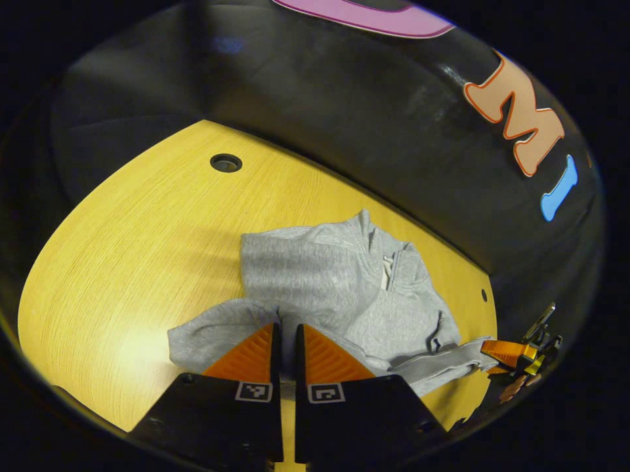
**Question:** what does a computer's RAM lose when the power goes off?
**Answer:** everything stored in it

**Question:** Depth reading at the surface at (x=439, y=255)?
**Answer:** 47.9 cm.

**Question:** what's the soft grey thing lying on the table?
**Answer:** a grey garment, looks like a hoodie

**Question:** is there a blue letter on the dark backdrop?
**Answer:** yes, at the right

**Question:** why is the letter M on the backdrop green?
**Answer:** it's not green, it's orange/peach

